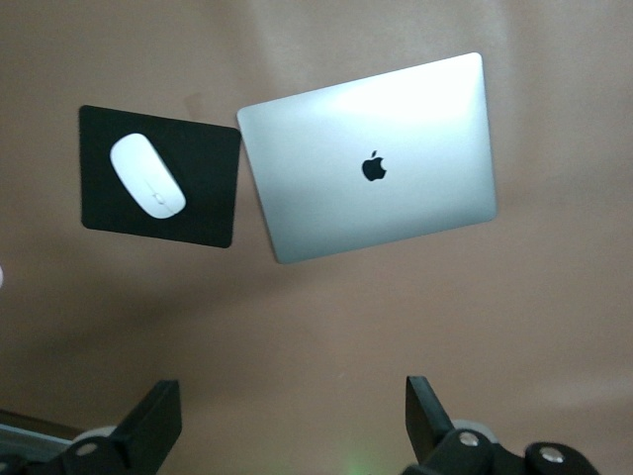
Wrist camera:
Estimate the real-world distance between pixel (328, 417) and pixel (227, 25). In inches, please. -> 22.6 in.
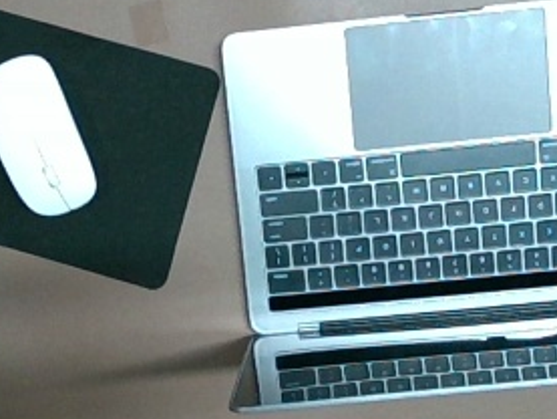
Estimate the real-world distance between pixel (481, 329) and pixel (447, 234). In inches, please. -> 2.7 in.
